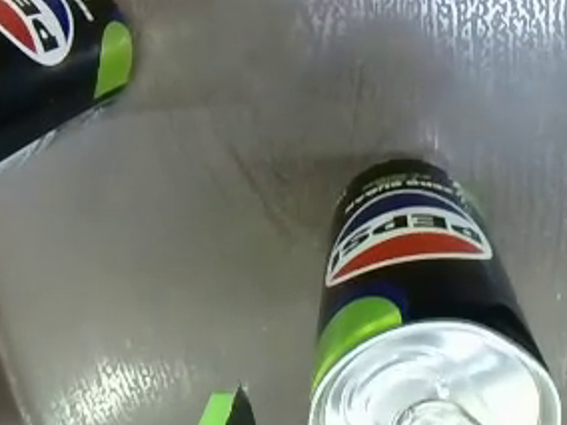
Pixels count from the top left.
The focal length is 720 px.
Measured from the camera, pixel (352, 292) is 0.158 meters away.
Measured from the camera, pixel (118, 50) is 0.223 meters away.
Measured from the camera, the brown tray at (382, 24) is 0.228 meters away.
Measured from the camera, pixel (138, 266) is 0.269 meters away.
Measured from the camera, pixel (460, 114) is 0.235 meters away.
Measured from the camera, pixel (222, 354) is 0.277 meters away.
